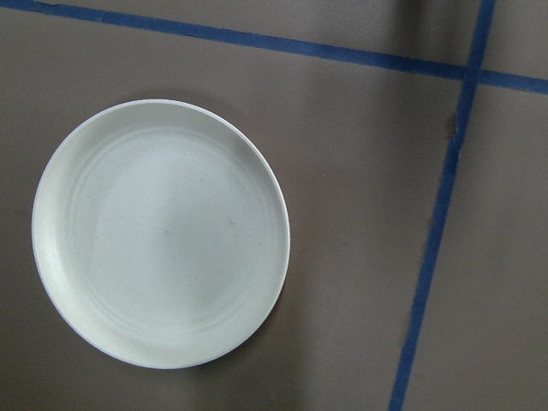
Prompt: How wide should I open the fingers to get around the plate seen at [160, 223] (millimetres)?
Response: 200 millimetres

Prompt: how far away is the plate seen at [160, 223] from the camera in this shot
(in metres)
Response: 0.32 metres

